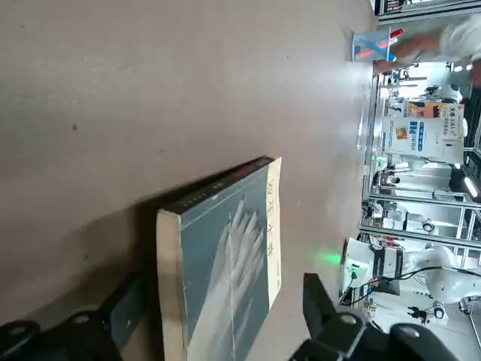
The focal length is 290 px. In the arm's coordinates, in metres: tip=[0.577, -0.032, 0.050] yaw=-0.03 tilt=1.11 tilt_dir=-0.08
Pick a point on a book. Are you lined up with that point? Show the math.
Book: at (225, 271)
Spot straight below the gripper: (200, 272)
Error right in the picture ≈ 0.038 m
Error up in the picture ≈ -0.017 m
Picture right, in the arm's axes = (cos(yaw), sin(yaw)) = (cos(-0.03), sin(-0.03)) = (1.000, -0.030)
Picture up, in the arm's axes = (-sin(yaw), cos(yaw)) = (0.030, 1.000)
Move = error right × picture right + error up × picture up = 0.038 × (1.000, -0.030) + (-0.017) × (0.030, 1.000) = (0.037, -0.018) m
Goal = tip + move = (0.577, -0.032) + (0.037, -0.018) = (0.614, -0.050) m
Distance to move = √(0.037² + (-0.018)²) = 0.041 m
Lined up (within 0.02 m)? 0.041 ≥ 0.02, so no
